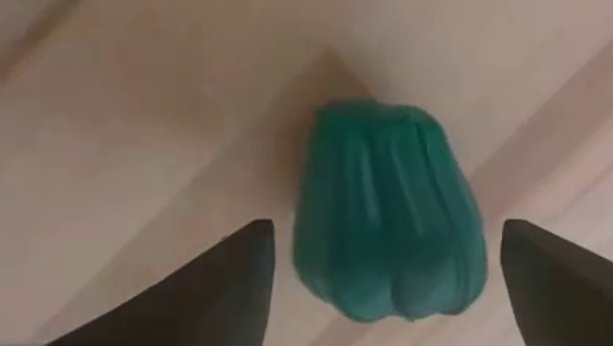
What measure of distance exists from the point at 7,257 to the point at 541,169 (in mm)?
164

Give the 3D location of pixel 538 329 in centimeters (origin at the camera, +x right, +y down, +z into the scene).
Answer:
(4.2, 2.8, 8.9)

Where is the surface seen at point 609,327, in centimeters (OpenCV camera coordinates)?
(4.2, 2.2, 6.8)

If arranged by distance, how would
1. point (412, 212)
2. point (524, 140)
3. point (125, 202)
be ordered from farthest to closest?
1. point (524, 140)
2. point (125, 202)
3. point (412, 212)

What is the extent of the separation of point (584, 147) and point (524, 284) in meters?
0.105

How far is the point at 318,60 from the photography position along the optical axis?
0.416 ft

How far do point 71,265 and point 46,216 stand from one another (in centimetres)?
1.7

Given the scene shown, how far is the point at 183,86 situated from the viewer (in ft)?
0.397

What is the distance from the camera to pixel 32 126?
116mm

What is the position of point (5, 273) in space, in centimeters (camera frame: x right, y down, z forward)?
(-7.5, 2.5, 13.5)

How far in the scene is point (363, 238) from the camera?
0.359 ft

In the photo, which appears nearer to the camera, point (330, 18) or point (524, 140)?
point (330, 18)

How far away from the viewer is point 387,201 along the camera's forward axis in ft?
0.359

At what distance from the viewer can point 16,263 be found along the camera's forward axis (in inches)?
5.27

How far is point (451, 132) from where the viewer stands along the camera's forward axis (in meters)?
0.152

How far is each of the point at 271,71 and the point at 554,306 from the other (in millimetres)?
81

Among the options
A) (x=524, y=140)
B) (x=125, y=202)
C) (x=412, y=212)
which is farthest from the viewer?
(x=524, y=140)

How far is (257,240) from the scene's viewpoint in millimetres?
94

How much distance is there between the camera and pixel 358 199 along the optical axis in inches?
4.32

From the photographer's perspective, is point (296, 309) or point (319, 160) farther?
point (296, 309)

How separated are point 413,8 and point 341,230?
2.37 inches

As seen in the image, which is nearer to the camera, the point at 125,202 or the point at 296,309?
the point at 125,202

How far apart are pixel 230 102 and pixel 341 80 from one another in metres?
0.029
